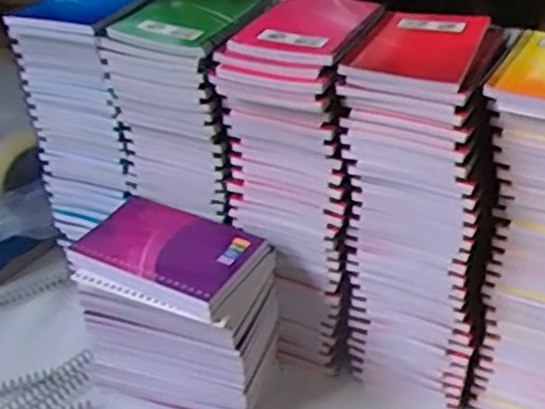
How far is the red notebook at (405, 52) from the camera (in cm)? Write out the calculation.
Endpoints: (341, 62), (469, 69)
Actual span ≈ 9.3 cm
Apparent span = √((469 − 341)² + (69 − 62)²) = 128 px
Focal length ≈ 710 px
Depth = focal length × actual span ÷ apparent span = 710 × 9.3 ÷ 128 = 51.6 cm
